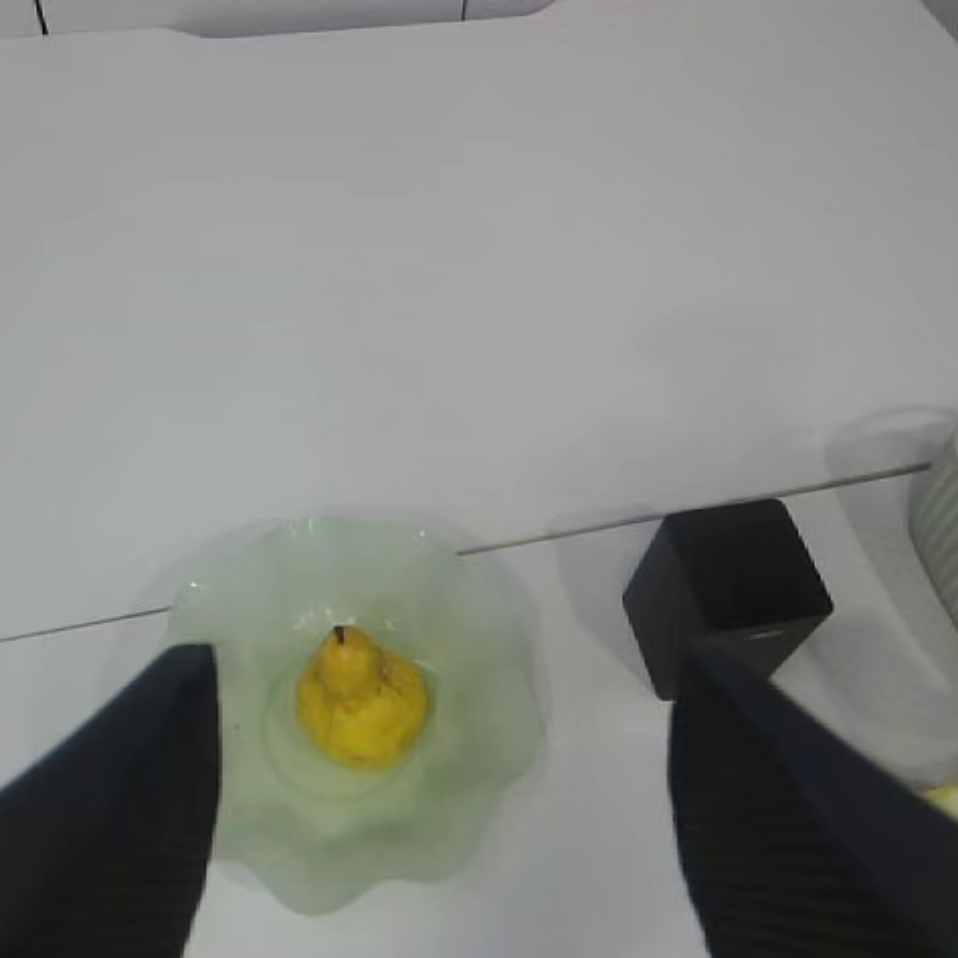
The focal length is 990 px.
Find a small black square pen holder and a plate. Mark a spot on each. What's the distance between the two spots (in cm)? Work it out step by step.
Small black square pen holder: at (724, 581), depth ~ 54.8 cm
Plate: at (326, 829), depth ~ 55.3 cm
Offset across the image ~ 25.9 cm
Depth offset = 55.3 - 54.8 = 0.5 cm
Straight-line distance = sqrt(offset across the image**2 + depth offset**2) = sqrt(25.9**2 + 0.5**2) = 25.9 cm
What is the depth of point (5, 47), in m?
0.92
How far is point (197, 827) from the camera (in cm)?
10.9
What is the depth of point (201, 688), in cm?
10.8
